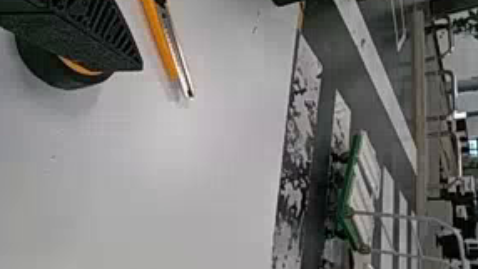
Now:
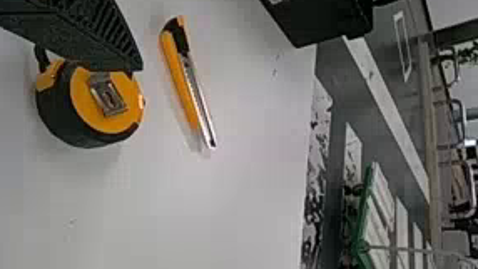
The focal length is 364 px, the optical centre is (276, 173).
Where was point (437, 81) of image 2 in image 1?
[430, 50]
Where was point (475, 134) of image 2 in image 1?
[466, 107]
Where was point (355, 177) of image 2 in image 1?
[342, 145]
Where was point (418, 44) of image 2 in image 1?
[414, 12]
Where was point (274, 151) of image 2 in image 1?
[253, 106]
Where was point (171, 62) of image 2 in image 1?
[148, 13]
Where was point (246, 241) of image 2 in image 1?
[223, 189]
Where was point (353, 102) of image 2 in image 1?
[343, 69]
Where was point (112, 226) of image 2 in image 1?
[93, 164]
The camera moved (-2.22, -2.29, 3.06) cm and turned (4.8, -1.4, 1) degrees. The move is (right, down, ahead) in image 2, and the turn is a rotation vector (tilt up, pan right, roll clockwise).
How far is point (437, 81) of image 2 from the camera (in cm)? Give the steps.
Match in image 1: (430, 50)
Lens distortion: small
Without the rotation = (430, 50) rotated by (-4.8, 1.4, -1) degrees = (435, 79)
Shift in x = 435 - 437 = -2 px, too small to triangulate
Depth by eye: about 864.3 cm
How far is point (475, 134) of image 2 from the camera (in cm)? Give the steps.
Match in image 1: (466, 107)
Lens distortion: small
Without the rotation = (466, 107) rotated by (-4.8, 1.4, -1) degrees = (474, 134)
Shift in x = 474 - 475 = -1 px, too small to triangulate
Depth by eye: about 1092.9 cm
